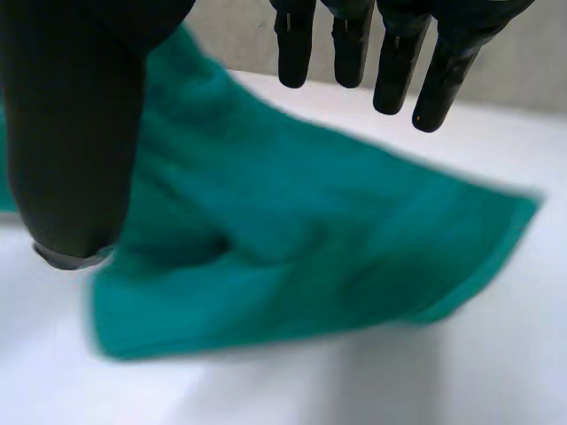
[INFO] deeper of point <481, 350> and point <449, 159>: point <449, 159>
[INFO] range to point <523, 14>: 51.8 cm
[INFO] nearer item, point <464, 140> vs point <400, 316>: point <400, 316>
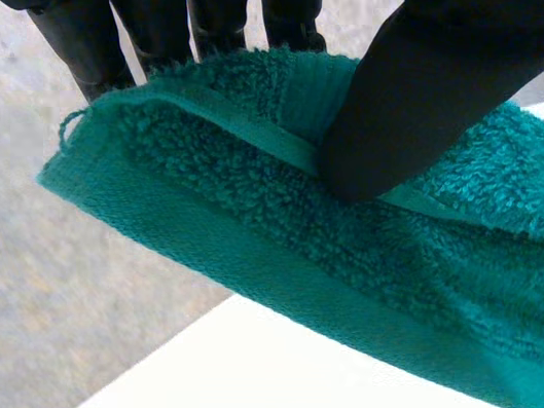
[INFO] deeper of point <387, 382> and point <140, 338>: point <140, 338>
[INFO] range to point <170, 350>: 62.3 cm
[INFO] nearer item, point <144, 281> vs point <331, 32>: point <144, 281>
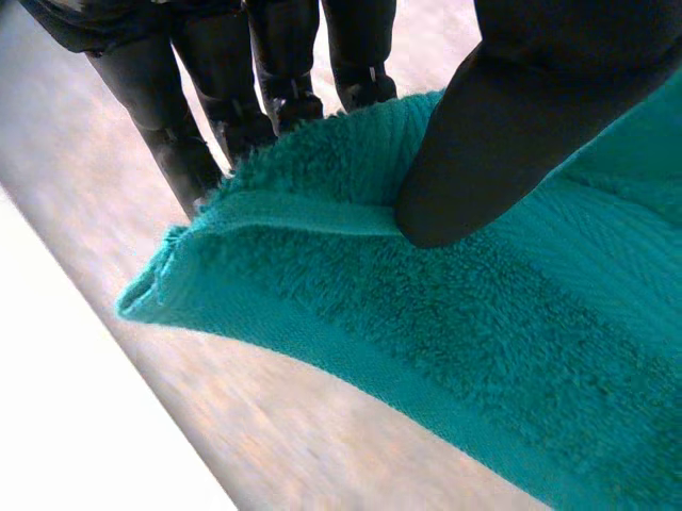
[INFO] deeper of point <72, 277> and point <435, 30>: point <72, 277>
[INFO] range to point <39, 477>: 54.6 cm
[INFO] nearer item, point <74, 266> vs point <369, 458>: point <369, 458>
